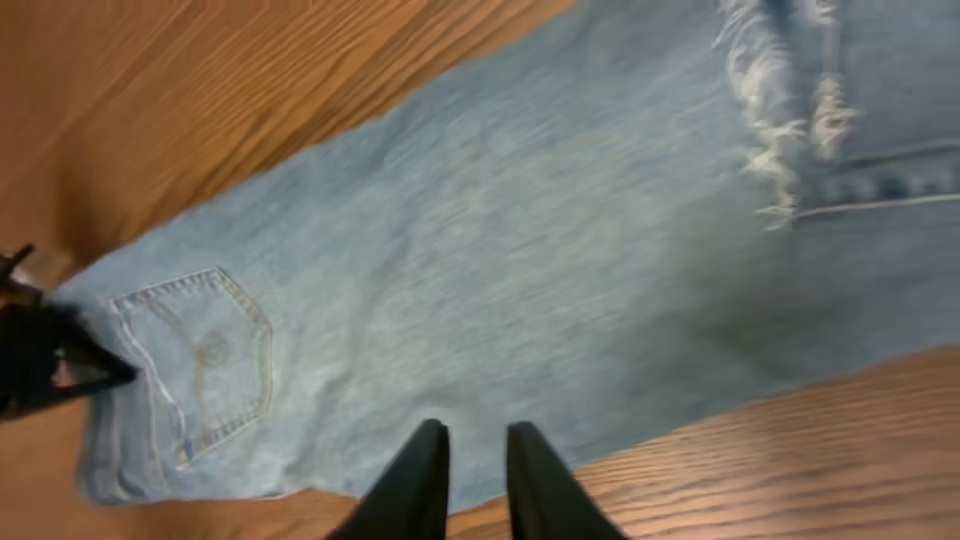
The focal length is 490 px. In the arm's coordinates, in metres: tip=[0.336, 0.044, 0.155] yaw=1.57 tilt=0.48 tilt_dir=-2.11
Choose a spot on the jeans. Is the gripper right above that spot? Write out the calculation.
Jeans: at (495, 239)
Going straight down, the gripper lands at: (610, 281)
Error right in the picture: about -0.062 m
Error up in the picture: about 0.017 m
Picture right, in the arm's axes = (cos(yaw), sin(yaw)) = (cos(1.57), sin(1.57)) = (0.001, 1.000)
Picture up, in the arm's axes = (-sin(yaw), cos(yaw)) = (-1.000, 0.001)
Move = error right * picture right + error up * picture up = -0.062 * (0.001, 1.000) + 0.017 * (-1.000, 0.001) = (-0.017, -0.062) m
Target = tip + move = (0.336, 0.044) + (-0.017, -0.062) = (0.319, -0.018) m
Distance to move = sqrt((-0.017)^2 + (-0.062)^2) = 0.064 m
Lined up (within 0.02 m)? 0.064 >= 0.02, so no
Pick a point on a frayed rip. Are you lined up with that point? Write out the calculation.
Frayed rip: at (773, 90)
Going straight down, the gripper lands at: (610, 281)
Error right in the picture: about 0.061 m
Error up in the picture: about 0.086 m
Picture right, in the arm's axes = (cos(yaw), sin(yaw)) = (cos(1.57), sin(1.57)) = (0.001, 1.000)
Picture up, in the arm's axes = (-sin(yaw), cos(yaw)) = (-1.000, 0.001)
Move = error right * picture right + error up * picture up = 0.061 * (0.001, 1.000) + 0.086 * (-1.000, 0.001) = (-0.086, 0.061) m
Target = tip + move = (0.336, 0.044) + (-0.086, 0.061) = (0.250, 0.105) m
Distance to move = sqrt((-0.086)^2 + 0.061^2) = 0.105 m
Lined up (within 0.02 m)? 0.105 >= 0.02, so no
